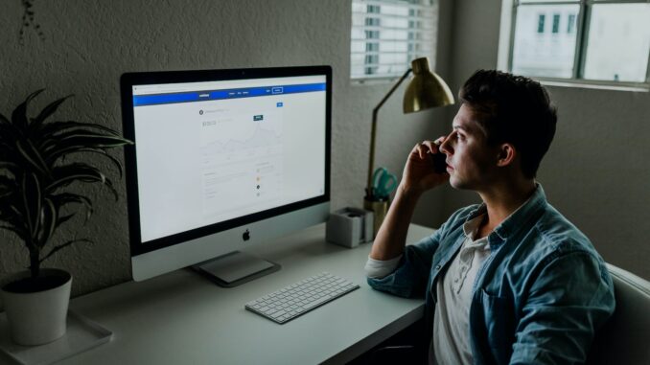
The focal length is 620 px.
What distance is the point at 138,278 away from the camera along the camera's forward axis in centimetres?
146

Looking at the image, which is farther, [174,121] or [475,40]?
[475,40]

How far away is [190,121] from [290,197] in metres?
0.43

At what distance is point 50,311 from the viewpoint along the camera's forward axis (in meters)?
1.31

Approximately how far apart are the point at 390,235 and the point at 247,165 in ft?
1.41

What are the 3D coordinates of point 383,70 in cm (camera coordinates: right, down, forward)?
(24, -45, 250)

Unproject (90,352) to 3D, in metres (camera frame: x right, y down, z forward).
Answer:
(-0.49, 0.36, 1.31)

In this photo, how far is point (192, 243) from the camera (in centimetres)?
157

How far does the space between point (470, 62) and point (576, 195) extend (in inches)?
28.1

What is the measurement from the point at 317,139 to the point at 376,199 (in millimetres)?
338

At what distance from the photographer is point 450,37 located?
108 inches

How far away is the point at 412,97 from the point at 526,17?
105 centimetres

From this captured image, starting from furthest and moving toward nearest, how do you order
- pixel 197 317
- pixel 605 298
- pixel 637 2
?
1. pixel 637 2
2. pixel 197 317
3. pixel 605 298

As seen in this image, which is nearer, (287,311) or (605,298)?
(605,298)

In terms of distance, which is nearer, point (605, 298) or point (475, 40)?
point (605, 298)

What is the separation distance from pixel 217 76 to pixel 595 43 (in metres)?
1.65

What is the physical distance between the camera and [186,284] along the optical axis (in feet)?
5.47

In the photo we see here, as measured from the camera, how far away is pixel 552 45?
2.57 metres

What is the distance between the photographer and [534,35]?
2615 millimetres

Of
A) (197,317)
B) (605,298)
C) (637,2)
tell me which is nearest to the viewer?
(605,298)

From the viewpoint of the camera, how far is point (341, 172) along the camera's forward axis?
233cm

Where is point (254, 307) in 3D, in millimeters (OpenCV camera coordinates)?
(-169, 299, 1500)

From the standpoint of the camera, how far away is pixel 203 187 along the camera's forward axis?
158cm
